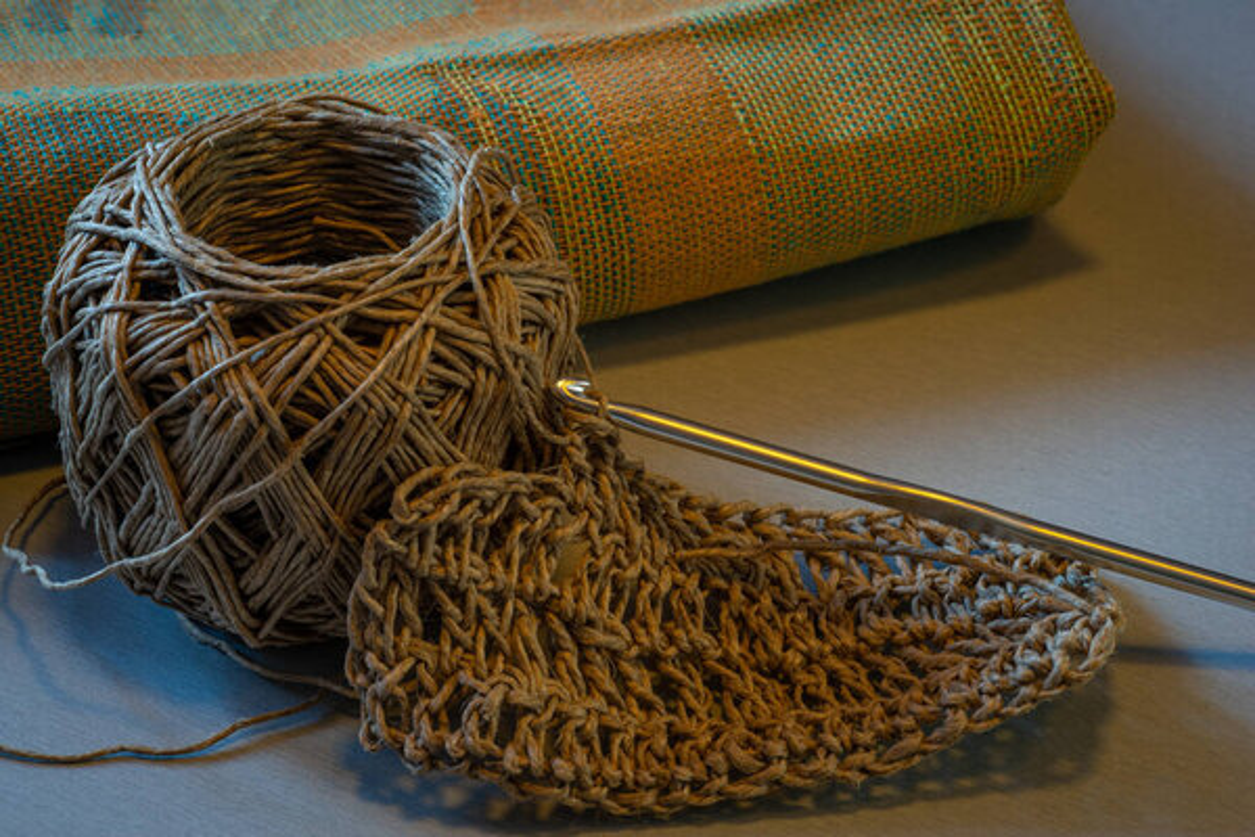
the ball of twine at (291, 352) aperture needed = 0.08 m
the crocheted mesh fabric at (693, 637) end-to-end length = 0.11 m
depth to the crocheted mesh fabric at (693, 637) = 0.32 m
